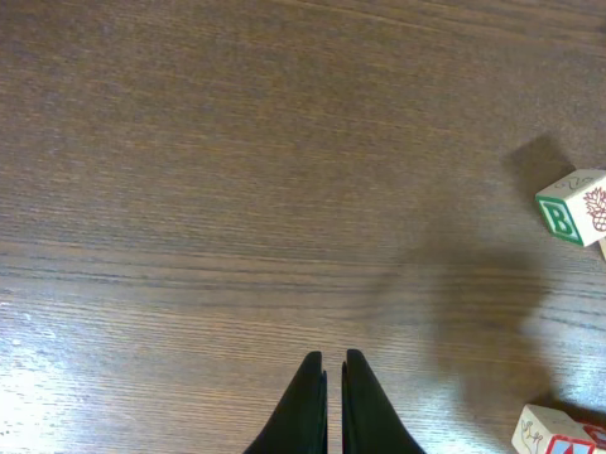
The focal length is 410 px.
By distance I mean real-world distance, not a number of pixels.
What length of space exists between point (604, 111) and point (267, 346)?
0.241 m

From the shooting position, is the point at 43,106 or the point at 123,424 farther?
the point at 123,424

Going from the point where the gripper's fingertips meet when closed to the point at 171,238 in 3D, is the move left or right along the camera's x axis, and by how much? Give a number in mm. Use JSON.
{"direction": "left", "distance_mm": 80}

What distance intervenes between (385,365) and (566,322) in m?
0.118

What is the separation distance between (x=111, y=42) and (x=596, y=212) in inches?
10.55

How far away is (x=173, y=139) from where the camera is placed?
22.7 centimetres

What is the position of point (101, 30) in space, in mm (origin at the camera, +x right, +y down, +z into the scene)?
(-103, -101, 218)

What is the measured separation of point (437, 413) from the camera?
0.833 ft

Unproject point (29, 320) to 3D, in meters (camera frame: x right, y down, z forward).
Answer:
(-0.154, 0.053, 0.243)

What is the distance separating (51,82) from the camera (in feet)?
0.731

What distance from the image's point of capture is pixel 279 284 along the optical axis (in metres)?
0.240

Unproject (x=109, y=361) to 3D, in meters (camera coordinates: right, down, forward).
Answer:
(-0.112, 0.078, 0.247)

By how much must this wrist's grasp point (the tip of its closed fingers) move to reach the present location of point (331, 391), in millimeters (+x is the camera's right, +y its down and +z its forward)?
(10, 68, 156)

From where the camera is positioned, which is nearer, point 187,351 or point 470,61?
point 470,61

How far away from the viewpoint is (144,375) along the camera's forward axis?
249 mm

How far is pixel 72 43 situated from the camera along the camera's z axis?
22.0cm

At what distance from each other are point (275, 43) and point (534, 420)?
0.270 meters

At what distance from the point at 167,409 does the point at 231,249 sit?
107 millimetres

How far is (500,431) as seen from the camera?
0.256 meters

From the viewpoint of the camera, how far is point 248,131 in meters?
0.226

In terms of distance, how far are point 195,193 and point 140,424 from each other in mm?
145

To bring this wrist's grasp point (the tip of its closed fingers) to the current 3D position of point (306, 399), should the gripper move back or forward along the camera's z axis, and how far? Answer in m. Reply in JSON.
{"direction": "back", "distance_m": 0.024}

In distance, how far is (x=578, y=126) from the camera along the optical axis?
0.224m

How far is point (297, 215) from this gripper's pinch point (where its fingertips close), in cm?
14.5

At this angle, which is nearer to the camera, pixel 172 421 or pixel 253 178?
pixel 253 178
